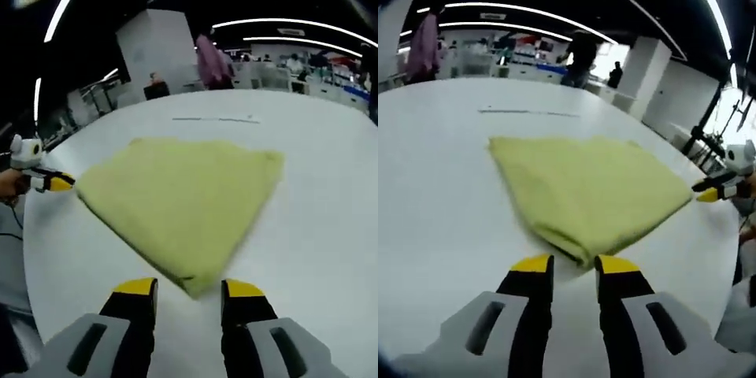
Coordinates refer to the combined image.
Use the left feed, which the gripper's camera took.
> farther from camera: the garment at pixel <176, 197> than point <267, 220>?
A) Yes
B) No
A)
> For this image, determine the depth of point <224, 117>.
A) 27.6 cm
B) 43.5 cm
B)
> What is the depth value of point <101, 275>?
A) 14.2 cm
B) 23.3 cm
A)
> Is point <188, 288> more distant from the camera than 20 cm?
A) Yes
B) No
B)
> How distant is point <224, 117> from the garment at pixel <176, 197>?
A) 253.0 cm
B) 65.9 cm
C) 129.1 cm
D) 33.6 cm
D)
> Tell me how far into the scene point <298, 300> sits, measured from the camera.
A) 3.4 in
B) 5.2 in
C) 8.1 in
A)
